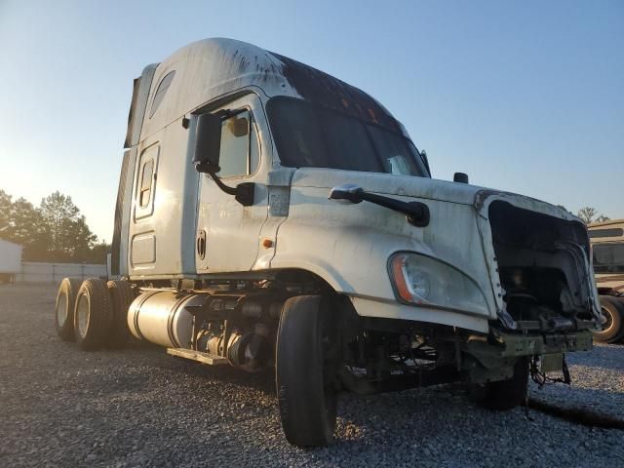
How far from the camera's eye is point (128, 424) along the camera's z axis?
424 cm

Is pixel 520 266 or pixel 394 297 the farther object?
pixel 520 266

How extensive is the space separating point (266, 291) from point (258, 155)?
123 cm

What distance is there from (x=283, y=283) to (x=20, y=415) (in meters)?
2.55

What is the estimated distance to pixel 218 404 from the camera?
4938mm

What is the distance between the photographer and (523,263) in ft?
14.3

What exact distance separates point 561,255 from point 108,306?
20.9 feet

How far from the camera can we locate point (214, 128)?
419 cm

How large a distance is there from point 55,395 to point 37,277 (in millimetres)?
46107

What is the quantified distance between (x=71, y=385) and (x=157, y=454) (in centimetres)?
263

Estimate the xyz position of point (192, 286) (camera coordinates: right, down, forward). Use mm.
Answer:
(-1324, 578, 5746)

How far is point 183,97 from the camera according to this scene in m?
6.15

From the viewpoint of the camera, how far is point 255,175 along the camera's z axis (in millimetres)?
4613

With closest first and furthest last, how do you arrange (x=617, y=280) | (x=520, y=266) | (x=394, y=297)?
1. (x=394, y=297)
2. (x=520, y=266)
3. (x=617, y=280)

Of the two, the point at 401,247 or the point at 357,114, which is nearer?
the point at 401,247

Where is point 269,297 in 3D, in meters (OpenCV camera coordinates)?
(-0.39, 0.58, 4.73)

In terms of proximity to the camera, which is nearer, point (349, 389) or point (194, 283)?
point (349, 389)

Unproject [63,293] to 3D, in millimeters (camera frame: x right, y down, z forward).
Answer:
(-4528, 1094, 9461)

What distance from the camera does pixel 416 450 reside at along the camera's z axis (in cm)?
374

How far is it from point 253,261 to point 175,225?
1579mm

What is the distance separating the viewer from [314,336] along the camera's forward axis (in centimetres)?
363

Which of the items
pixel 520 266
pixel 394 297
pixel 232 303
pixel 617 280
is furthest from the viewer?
pixel 617 280

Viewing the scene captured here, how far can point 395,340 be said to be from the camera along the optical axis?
4.14m
